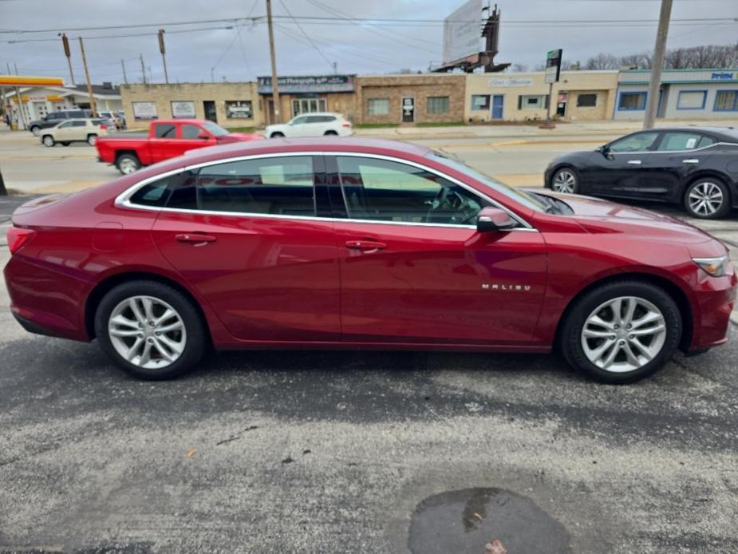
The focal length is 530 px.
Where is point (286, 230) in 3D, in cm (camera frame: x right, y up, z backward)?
(-53, 30, -337)

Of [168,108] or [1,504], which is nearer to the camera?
[1,504]

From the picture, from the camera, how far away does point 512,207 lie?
3.37 metres

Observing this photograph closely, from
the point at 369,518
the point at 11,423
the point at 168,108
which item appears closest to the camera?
the point at 369,518

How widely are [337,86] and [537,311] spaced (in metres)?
43.7

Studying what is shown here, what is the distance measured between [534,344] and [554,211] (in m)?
0.94

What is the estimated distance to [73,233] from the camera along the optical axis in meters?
3.48

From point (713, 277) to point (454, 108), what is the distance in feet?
144

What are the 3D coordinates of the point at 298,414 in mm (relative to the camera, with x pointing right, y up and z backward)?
(-434, -852, -3271)

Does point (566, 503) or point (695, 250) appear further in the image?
point (695, 250)

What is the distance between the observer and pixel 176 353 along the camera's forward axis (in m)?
3.63

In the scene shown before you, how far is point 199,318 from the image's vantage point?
3580 millimetres

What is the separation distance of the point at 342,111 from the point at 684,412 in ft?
145

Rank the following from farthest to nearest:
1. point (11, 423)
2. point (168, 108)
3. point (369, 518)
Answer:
point (168, 108)
point (11, 423)
point (369, 518)

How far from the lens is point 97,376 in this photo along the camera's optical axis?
12.6 ft

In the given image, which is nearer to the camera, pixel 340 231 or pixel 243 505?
pixel 243 505

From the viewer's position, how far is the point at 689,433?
9.93ft

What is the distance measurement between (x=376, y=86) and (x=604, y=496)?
4460cm

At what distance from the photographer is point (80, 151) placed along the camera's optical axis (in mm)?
27141

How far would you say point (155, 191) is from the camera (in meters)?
3.53

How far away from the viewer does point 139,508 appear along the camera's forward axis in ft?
8.28

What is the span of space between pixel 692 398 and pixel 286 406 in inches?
102

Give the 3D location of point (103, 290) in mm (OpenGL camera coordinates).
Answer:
(-1808, -95, -3598)
